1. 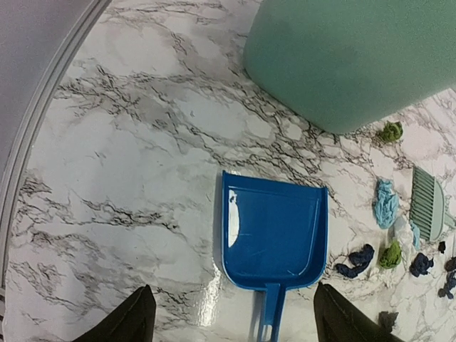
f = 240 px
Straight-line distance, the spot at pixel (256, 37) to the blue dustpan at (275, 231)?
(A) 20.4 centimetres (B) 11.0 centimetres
A
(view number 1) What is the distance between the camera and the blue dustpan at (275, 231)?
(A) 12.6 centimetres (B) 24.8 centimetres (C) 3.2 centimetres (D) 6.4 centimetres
B
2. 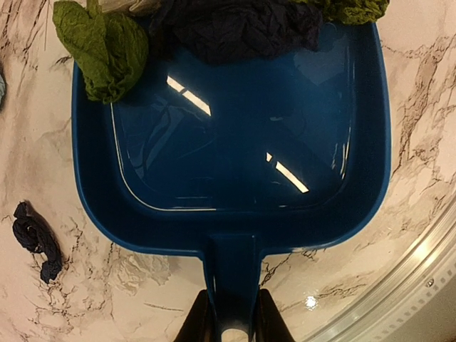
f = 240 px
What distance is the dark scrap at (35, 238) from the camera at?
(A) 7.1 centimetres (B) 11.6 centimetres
B
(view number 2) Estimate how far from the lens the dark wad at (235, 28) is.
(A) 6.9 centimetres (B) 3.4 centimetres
A
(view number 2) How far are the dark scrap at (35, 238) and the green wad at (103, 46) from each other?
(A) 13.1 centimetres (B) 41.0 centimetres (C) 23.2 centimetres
A
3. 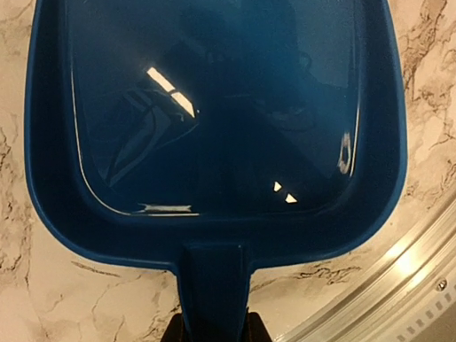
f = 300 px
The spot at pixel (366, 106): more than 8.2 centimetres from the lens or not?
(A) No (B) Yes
B
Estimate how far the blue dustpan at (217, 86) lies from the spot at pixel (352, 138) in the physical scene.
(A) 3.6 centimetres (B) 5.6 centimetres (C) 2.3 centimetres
B
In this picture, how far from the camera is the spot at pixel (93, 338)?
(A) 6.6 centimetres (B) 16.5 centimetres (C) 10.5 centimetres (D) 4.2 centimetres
B
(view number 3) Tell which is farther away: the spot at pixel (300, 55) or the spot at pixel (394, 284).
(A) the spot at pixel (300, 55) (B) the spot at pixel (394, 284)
B
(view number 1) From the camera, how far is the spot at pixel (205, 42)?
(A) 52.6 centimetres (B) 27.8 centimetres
B
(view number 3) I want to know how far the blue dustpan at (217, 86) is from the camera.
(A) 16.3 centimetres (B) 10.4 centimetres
B
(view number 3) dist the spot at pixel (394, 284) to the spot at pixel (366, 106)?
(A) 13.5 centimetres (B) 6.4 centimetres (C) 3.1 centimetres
A
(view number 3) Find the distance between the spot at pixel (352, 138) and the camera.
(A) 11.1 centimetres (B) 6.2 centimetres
A
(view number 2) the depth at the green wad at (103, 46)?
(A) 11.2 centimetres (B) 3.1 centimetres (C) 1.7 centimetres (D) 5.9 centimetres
D
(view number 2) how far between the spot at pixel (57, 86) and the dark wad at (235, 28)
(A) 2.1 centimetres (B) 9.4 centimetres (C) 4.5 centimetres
B
